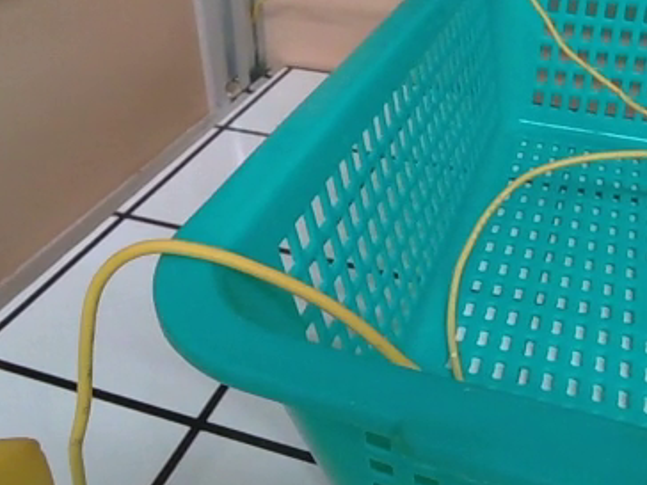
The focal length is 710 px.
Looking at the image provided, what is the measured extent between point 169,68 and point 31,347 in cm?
26.1

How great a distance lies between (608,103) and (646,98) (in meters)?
0.021

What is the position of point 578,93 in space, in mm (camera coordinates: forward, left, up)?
(394, -148, 87)

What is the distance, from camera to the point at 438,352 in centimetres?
26.3

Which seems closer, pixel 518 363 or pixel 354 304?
pixel 354 304

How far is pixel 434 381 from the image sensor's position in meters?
0.118

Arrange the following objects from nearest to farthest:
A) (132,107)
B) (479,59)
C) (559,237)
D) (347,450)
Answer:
(347,450), (559,237), (479,59), (132,107)

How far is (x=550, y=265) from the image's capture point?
0.302 m

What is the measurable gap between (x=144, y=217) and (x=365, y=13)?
0.797 ft

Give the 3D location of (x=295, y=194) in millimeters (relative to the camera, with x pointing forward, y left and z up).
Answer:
(180, 7, 12)

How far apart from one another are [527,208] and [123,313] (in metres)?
0.191

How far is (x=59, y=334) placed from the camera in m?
0.294

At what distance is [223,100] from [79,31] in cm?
14.5

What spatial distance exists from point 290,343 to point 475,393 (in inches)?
1.35

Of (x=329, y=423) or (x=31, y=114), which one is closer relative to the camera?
(x=329, y=423)

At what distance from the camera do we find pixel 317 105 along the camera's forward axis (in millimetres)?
207

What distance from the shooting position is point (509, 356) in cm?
26.0

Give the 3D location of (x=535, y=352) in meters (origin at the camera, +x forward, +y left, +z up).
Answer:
(0.261, -0.080, -0.042)

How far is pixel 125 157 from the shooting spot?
1.476 ft

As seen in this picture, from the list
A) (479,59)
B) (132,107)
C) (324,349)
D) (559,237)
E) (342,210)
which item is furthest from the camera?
(132,107)

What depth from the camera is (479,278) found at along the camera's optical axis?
29.6 centimetres

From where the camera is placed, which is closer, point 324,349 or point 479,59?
point 324,349

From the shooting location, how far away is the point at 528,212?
33.5 centimetres
